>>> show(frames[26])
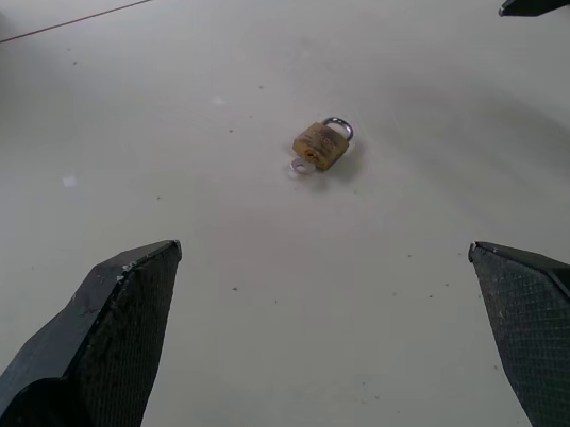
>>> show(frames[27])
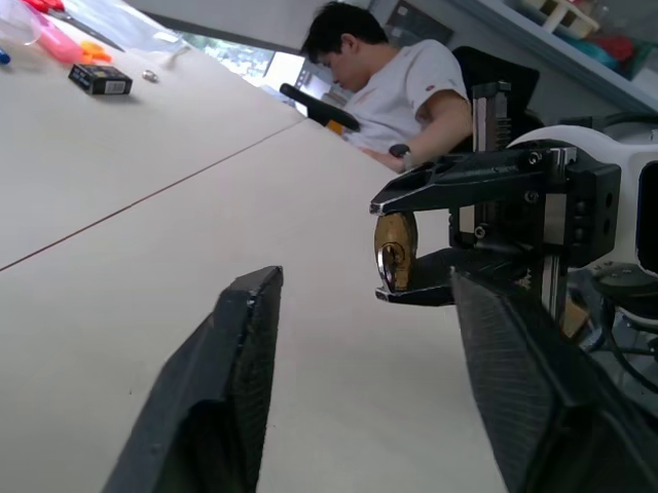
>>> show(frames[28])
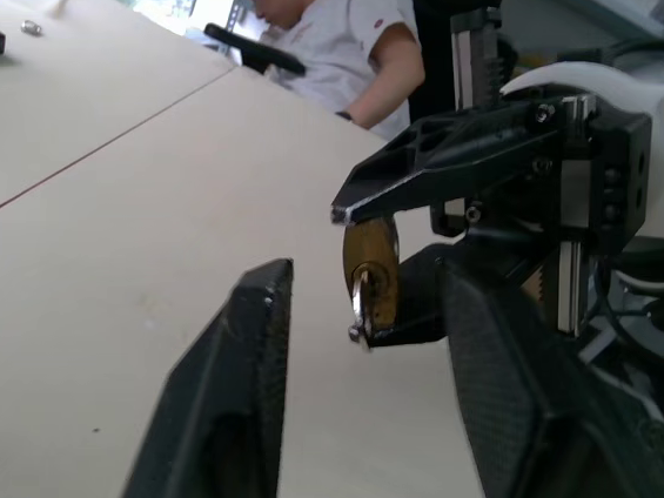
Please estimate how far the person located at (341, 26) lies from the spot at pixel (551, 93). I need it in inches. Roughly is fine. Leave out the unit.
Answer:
35
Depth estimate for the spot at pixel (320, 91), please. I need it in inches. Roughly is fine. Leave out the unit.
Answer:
37
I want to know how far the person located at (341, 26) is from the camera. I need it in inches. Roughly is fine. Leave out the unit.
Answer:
37
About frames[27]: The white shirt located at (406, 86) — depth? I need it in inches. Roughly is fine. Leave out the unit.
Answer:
39
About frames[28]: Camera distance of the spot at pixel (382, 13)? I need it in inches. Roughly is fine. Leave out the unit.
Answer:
36
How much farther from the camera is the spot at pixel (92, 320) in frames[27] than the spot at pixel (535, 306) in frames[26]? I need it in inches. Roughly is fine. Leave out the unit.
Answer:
5
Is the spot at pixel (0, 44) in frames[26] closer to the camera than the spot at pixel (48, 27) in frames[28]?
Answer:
yep
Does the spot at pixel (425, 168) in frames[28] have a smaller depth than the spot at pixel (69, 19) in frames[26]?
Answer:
yep
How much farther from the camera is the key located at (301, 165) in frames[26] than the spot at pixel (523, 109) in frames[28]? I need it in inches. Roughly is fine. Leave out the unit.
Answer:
4
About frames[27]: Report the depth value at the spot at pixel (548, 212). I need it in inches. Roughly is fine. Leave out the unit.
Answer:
6
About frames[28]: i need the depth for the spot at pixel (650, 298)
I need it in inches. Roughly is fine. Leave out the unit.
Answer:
11
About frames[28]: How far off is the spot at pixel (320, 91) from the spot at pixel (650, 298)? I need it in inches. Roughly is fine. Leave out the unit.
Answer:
31
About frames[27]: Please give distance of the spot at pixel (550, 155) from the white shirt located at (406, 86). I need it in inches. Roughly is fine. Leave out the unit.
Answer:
37
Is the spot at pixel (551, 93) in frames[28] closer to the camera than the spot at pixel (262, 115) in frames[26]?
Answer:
yep
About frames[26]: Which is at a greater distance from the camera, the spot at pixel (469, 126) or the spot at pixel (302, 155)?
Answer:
spot at pixel (469, 126)
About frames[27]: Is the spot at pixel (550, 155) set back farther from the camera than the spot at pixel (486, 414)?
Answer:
yep
